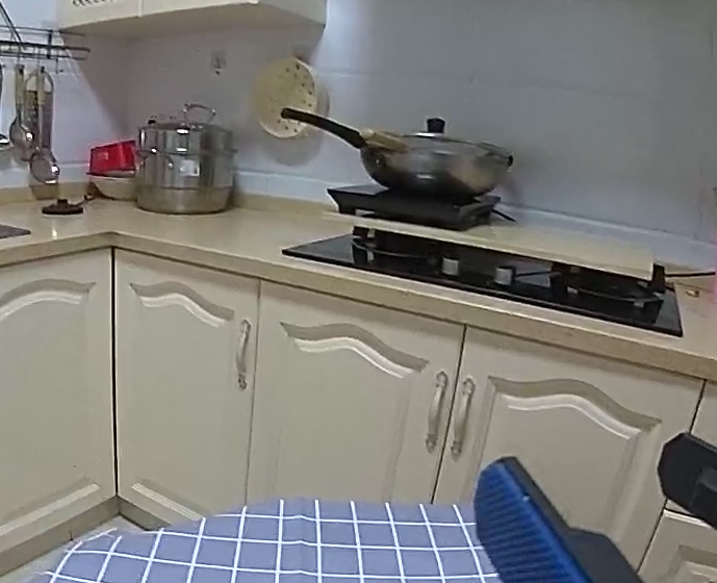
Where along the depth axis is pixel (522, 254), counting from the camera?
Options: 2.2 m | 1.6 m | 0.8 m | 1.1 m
1.1 m
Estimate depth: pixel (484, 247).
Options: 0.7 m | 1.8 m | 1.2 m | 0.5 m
1.2 m
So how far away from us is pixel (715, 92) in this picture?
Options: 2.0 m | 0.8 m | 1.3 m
1.3 m
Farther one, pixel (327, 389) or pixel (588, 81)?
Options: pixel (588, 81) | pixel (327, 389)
pixel (588, 81)
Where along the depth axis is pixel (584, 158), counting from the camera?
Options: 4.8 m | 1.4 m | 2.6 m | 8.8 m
1.4 m
